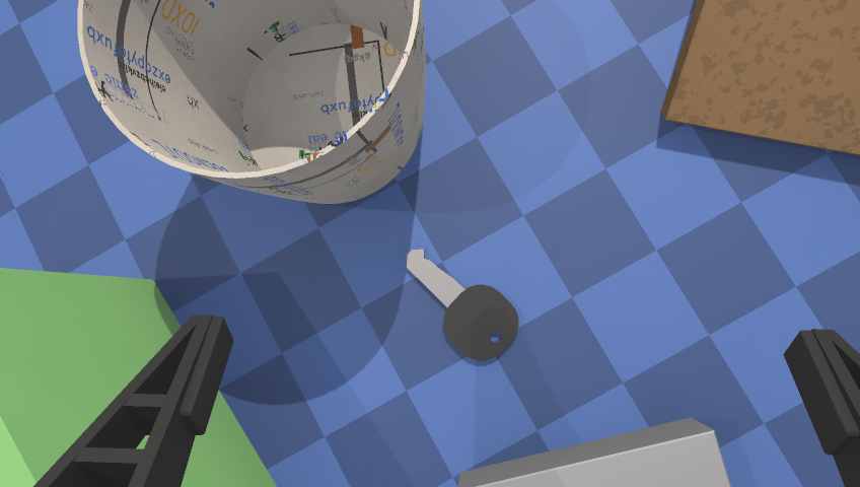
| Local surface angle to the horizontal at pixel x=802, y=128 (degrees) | 35 |
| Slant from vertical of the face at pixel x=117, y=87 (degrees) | 3 |
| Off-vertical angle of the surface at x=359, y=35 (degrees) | 90 |
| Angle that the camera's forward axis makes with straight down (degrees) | 8 |
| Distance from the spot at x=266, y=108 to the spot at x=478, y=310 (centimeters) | 10.6 |
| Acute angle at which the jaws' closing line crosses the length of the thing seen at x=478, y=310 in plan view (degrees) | 43 |
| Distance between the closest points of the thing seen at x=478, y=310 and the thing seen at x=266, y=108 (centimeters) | 2.4 |
